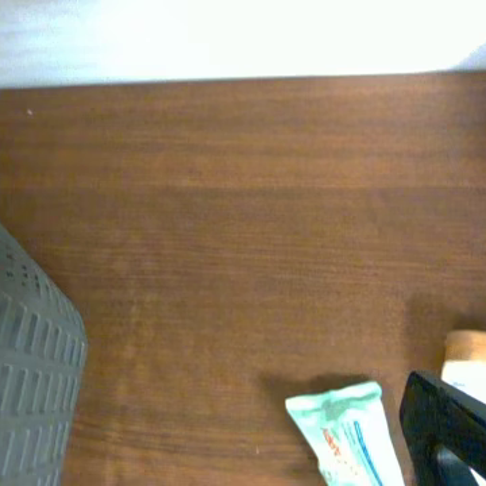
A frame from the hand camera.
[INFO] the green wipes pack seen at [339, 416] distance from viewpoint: 360 mm.
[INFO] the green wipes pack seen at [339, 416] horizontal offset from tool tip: 124 mm right.
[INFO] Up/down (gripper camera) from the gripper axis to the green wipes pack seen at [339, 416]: Down.
